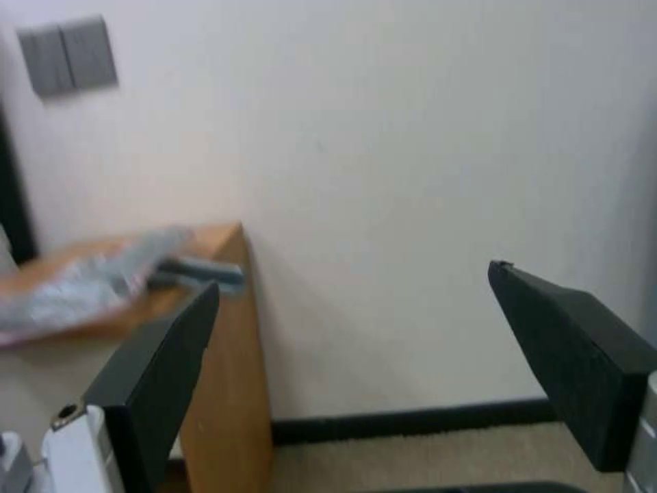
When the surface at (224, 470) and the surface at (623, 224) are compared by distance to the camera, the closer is the surface at (224, 470).
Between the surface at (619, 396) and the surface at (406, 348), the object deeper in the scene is the surface at (406, 348).
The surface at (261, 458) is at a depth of 718 millimetres.
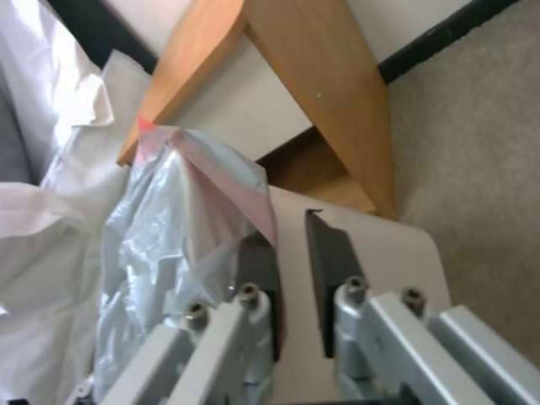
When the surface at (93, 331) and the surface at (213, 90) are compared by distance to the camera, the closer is the surface at (213, 90).
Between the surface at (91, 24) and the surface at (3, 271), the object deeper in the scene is the surface at (91, 24).
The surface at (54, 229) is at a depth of 428 millimetres.
